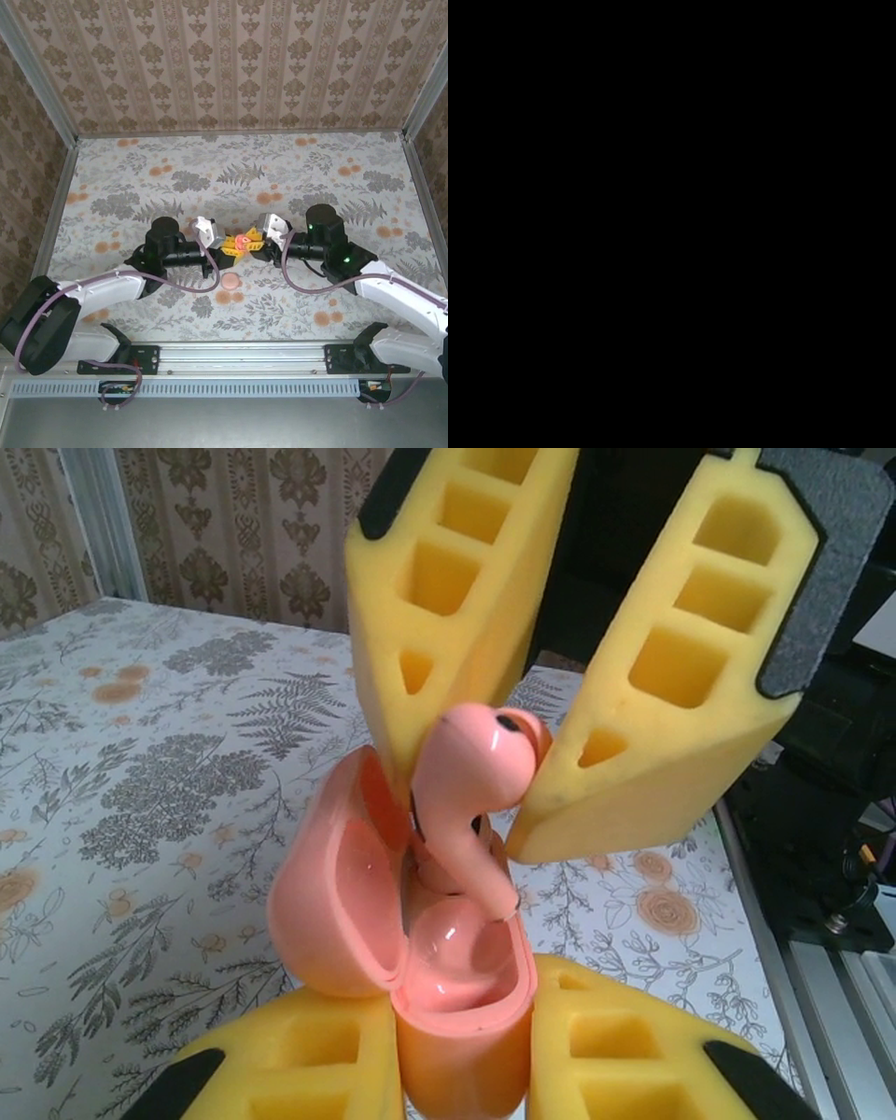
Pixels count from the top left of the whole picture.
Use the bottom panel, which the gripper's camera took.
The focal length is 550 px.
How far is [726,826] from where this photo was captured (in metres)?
0.424

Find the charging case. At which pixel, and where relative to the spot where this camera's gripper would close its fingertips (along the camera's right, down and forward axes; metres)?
(456, 1010), offset (-0.001, -0.002, -0.016)

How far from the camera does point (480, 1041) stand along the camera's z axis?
0.228ft

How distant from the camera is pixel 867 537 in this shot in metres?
0.072

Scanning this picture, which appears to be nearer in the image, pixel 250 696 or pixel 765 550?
pixel 765 550

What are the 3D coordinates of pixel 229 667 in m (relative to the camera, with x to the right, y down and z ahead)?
(-0.230, -0.121, 0.559)

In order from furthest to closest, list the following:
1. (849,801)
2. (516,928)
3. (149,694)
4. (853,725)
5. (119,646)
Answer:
(119,646)
(149,694)
(849,801)
(853,725)
(516,928)

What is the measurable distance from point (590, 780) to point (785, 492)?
0.165 feet

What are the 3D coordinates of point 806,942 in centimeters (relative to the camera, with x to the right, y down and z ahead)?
(22.0, 9.8, 33.6)

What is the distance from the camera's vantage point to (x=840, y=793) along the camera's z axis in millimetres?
354

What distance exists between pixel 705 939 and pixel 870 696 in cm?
16.8

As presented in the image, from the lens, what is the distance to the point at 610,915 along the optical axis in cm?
33.9

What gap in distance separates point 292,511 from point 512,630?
2.179ft

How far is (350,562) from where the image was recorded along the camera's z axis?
0.260 feet

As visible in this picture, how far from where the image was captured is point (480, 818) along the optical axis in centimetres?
8.0

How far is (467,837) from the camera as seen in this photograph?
7.4 cm

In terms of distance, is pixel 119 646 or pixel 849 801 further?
pixel 119 646
